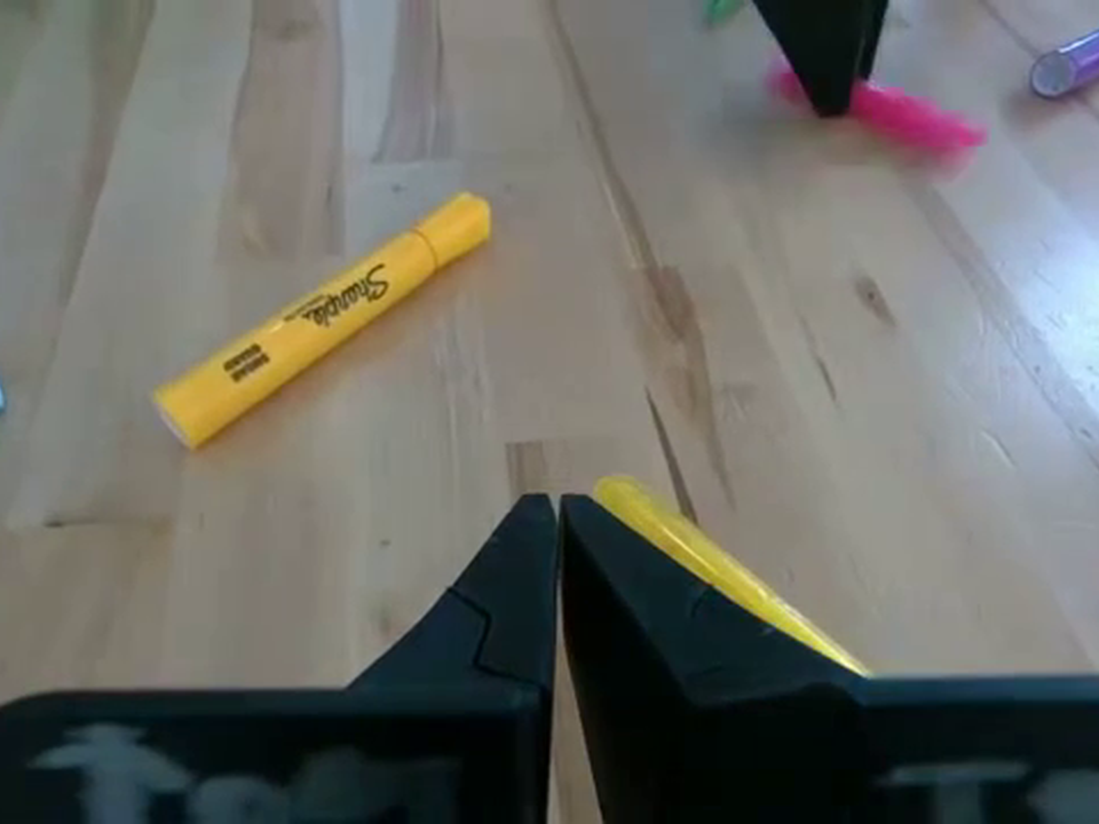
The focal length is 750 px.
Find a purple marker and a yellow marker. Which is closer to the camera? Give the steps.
Purple marker: at (1093, 56), depth ≈ 30.9 cm
Yellow marker: at (223, 387), depth ≈ 20.1 cm
Compare the depths: 20.1 < 30.9
Closer to the camera: yellow marker
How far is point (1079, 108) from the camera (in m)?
0.311
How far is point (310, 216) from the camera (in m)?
0.263
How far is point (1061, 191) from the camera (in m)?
0.279
